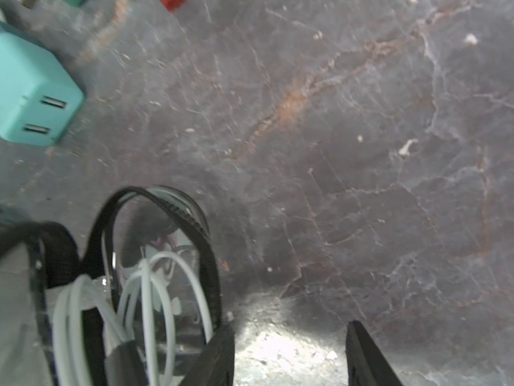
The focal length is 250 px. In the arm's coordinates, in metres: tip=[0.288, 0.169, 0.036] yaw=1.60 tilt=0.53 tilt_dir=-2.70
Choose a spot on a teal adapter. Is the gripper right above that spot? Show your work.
Teal adapter: pixel (13, 79)
Where the gripper would land: (300, 315)
Offset right in the picture ≈ -0.140 m
Offset up in the picture ≈ 0.108 m
Picture right, in the arm's axes = (cos(yaw), sin(yaw)) = (cos(1.60), sin(1.60)) = (-0.029, 1.000)
Picture up, in the arm's axes = (-sin(yaw), cos(yaw)) = (-1.000, -0.029)
Move = offset right × picture right + offset up × picture up = -0.140 × (-0.029, 1.000) + 0.108 × (-1.000, -0.029) = (-0.104, -0.143) m
New position = tip + move = (0.288, 0.169) + (-0.104, -0.143) = (0.184, 0.026) m
Distance to move = √((-0.104)² + (-0.143)²) = 0.177 m
Lined up (within 0.02 m)? 0.177 ≥ 0.02, so no
